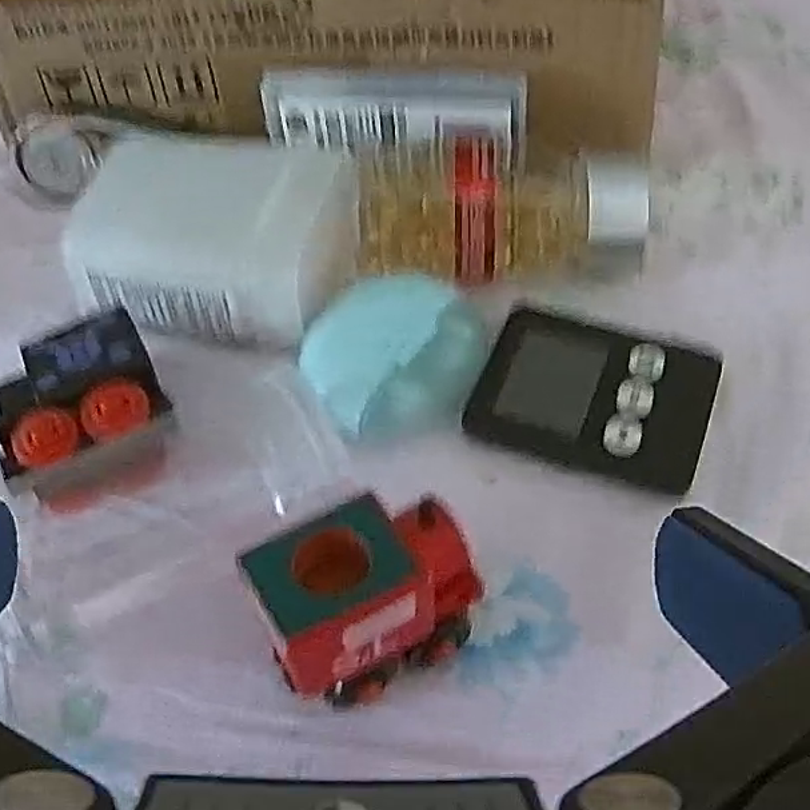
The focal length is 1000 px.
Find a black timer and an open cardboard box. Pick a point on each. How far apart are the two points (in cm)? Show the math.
Black timer: at (594, 399), depth ≈ 28.0 cm
Open cardboard box: at (320, 32), depth ≈ 32.2 cm
Offset across the image ≈ 14.1 cm
Depth offset = 32.2 - 28.0 = 4.2 cm
Straight-line distance = √(offset across the image² + depth offset²) = √(14.1² + 4.2²) = 14.7 cm
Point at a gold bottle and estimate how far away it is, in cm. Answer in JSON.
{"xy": [494, 206], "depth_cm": 29.6}
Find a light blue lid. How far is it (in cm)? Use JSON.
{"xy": [394, 359], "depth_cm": 28.0}
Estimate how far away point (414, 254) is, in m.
0.310
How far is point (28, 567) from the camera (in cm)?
26.5
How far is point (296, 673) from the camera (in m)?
0.203
